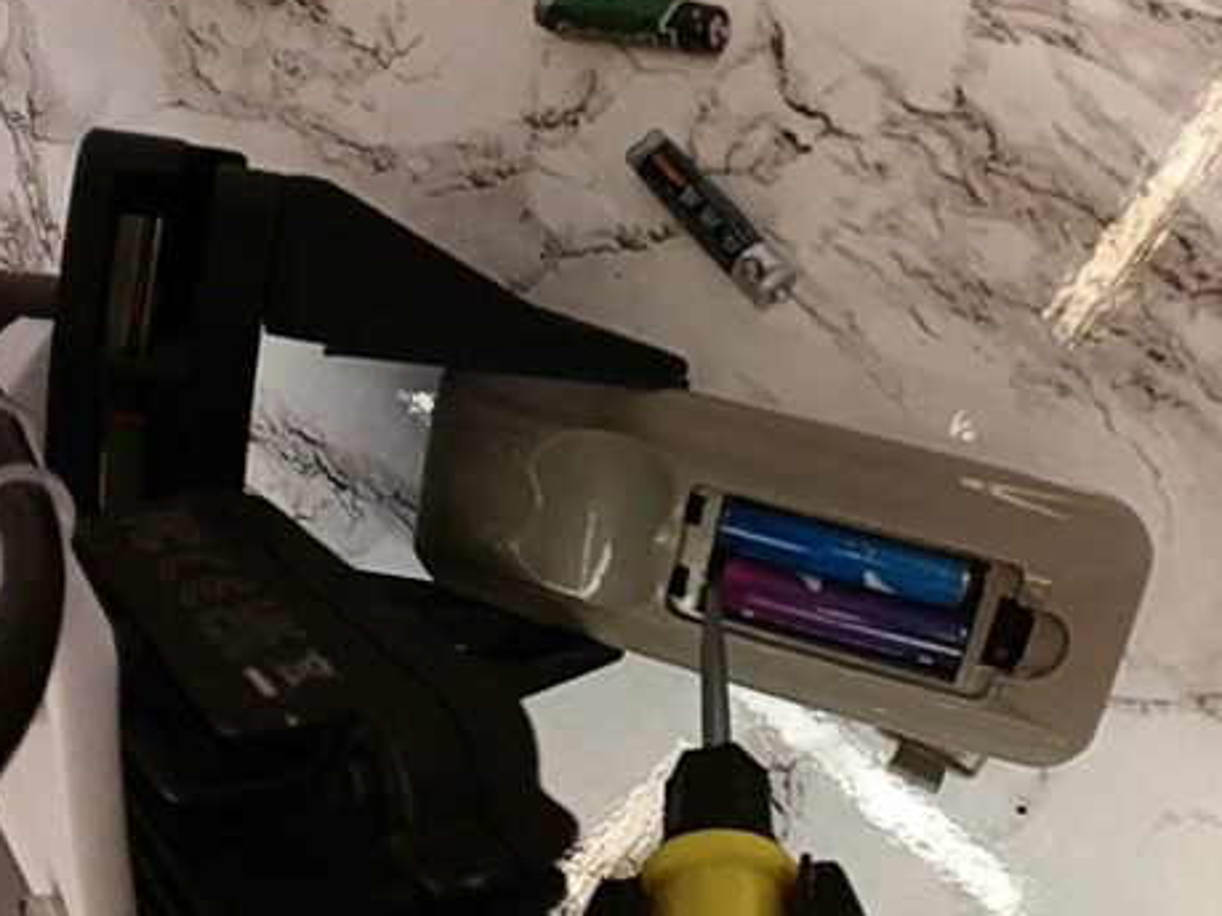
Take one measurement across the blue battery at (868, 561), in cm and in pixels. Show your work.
Real size ≈ 4.2 cm
Edge pixels: (723, 524), (970, 588)
Size in pixels = √((970 − 723)² + (588 − 524)²) = 255 px
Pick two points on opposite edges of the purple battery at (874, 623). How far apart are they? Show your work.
Real size ≈ 4.1 cm
Edge pixels: (723, 581), (964, 649)
Size in pixels = √((964 − 723)² + (649 − 581)²) = 250 px
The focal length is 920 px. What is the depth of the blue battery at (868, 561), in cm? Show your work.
Distance from the camera = focal length × real size ÷ size in pixels = 920 × 4.2 ÷ 255 = 15.2 cm
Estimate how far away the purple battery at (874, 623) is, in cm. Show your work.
Distance from the camera = focal length × real size ÷ size in pixels = 920 × 4.1 ÷ 250 = 15.1 cm
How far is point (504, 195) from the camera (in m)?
0.197
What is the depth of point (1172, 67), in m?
0.147
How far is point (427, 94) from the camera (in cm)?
20.2
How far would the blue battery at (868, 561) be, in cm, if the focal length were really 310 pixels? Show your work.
Distance from the camera = focal length × real size ÷ size in pixels = 310 × 4.2 ÷ 255 = 5.1 cm
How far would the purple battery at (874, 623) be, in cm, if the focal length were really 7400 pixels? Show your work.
Distance from the camera = focal length × real size ÷ size in pixels = 7400 × 4.1 ÷ 250 = 121.4 cm
